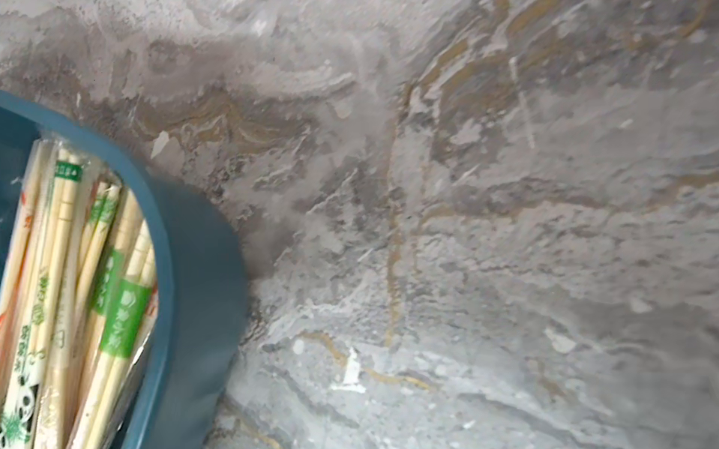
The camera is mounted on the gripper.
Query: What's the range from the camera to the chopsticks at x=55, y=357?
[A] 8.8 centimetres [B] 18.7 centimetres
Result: [B]
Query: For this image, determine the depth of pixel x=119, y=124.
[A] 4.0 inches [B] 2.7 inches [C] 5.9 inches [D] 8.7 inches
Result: [D]
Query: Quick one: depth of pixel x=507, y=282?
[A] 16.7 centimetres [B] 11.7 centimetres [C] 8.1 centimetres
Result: [A]
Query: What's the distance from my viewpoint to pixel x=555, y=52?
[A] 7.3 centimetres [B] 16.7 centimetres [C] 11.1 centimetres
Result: [B]
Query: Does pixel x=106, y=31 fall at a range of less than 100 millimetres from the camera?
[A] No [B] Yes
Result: [A]
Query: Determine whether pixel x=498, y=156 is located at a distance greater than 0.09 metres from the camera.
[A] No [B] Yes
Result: [B]
